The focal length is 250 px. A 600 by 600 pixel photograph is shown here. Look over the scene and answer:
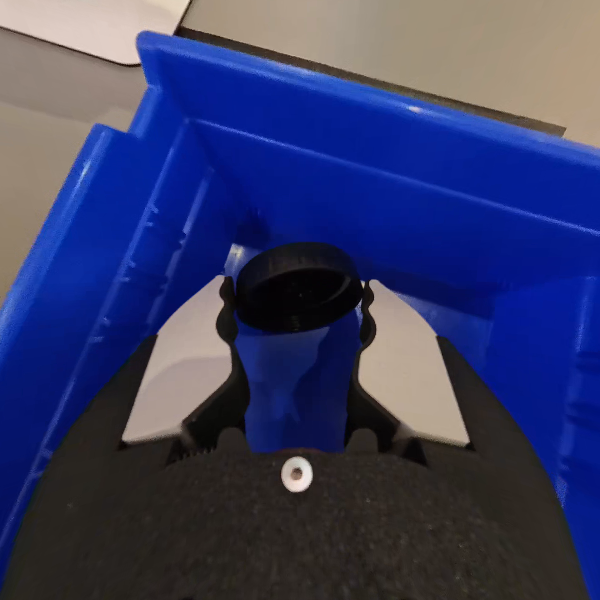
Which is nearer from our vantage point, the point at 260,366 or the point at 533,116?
the point at 260,366

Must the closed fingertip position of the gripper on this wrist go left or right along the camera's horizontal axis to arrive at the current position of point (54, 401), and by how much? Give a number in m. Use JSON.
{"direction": "left", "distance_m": 0.081}

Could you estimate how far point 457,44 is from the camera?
20.4 cm

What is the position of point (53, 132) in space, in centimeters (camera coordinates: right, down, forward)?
(-18.5, -12.6, 18.9)

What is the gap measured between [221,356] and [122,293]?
51mm

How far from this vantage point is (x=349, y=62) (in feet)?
0.658

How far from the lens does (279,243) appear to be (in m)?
0.177

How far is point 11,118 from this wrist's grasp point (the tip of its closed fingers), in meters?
0.256

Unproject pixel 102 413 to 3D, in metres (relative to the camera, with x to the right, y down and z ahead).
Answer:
(-0.049, 0.028, 0.063)

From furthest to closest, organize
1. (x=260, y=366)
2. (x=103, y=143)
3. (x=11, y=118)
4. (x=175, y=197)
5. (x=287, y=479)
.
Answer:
(x=11, y=118)
(x=260, y=366)
(x=175, y=197)
(x=103, y=143)
(x=287, y=479)

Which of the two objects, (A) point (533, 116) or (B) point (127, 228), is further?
(A) point (533, 116)

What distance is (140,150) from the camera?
88 mm

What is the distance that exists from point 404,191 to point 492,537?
10.6cm

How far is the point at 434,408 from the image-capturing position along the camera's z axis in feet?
0.215

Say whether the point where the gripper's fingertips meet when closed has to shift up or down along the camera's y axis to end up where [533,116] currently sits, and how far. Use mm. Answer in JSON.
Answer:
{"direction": "up", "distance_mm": 131}

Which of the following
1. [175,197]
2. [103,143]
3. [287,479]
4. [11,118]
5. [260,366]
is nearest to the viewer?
[287,479]

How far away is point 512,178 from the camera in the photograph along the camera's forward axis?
0.285 ft

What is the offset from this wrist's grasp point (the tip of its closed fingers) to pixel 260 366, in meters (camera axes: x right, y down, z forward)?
(-0.025, 0.054, 0.020)

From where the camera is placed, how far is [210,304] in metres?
0.102

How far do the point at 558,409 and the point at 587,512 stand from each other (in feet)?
0.124

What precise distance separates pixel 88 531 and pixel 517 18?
0.384 m

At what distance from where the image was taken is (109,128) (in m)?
0.077

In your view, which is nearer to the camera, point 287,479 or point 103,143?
point 287,479

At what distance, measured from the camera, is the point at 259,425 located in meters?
0.157

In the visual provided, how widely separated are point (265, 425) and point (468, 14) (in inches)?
14.03

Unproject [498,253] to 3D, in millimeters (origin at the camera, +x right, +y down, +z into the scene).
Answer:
(98, -23, 125)

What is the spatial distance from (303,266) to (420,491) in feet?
0.274
